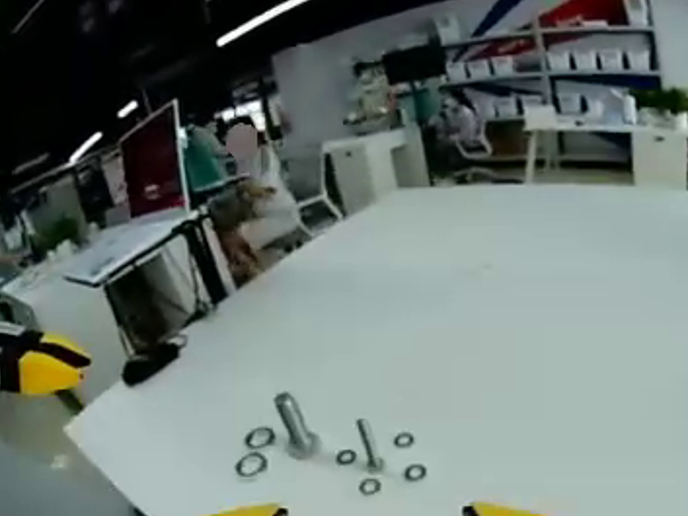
- the spot at (36, 158) observed depth (feet): 15.3
- distance camera to the spot at (517, 277) (feet): 2.0
- depth at the spot at (558, 489) (feet): 0.8
